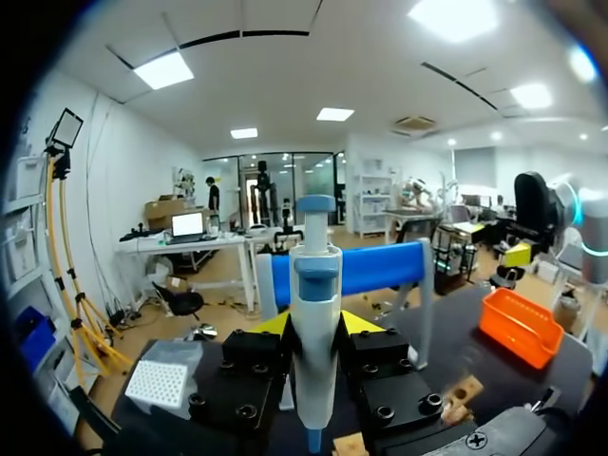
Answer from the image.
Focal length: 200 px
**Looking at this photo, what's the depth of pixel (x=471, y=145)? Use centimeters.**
Estimated at 381.2 centimeters.

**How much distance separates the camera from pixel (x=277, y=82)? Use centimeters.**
Approximately 205.0 centimeters.

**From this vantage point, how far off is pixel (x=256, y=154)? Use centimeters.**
Pixel (x=256, y=154) sits about 528.9 centimeters away.

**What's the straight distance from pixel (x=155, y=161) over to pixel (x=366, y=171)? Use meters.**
About 4.477 meters, straight-line.

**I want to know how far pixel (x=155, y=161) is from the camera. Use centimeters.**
It's 247.3 centimeters away.

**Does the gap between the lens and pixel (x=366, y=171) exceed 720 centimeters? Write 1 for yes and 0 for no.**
0

